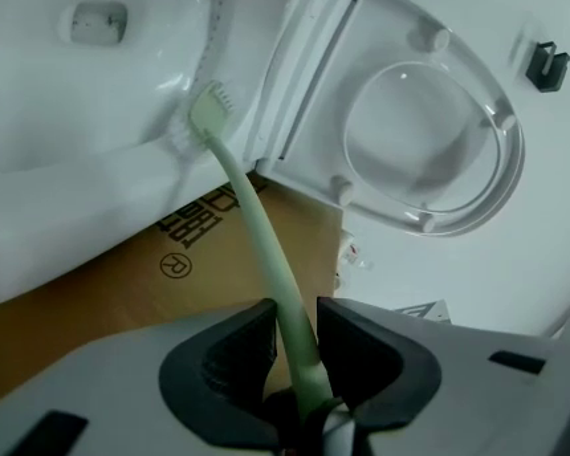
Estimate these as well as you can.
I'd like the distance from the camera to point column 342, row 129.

301 millimeters or so.

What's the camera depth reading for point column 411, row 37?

Somewhere near 192 millimeters.

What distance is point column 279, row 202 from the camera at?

Around 411 millimeters.

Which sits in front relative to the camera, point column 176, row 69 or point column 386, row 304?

Pretty sure it's point column 176, row 69.

